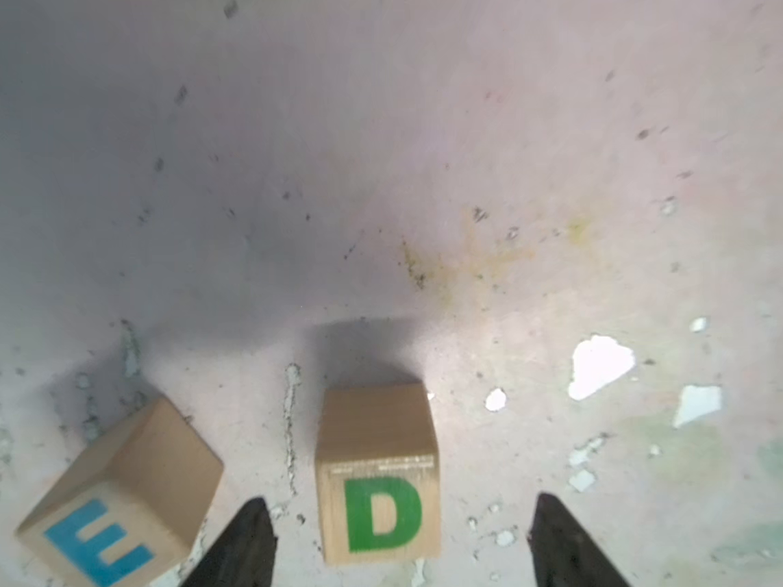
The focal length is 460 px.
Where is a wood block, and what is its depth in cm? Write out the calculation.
Location: (376, 459)
Edges: (317, 479), (438, 470)
Apparent span = √((438 - 317)² + (479 - 470)²) = 121 px
Real span ≈ 2.8 cm
Distance = focal length · real span / apparent span = 460 · 2.8 / 121 = 10.6 cm
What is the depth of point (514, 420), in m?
0.136
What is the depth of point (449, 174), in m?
0.117
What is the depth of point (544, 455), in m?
0.139
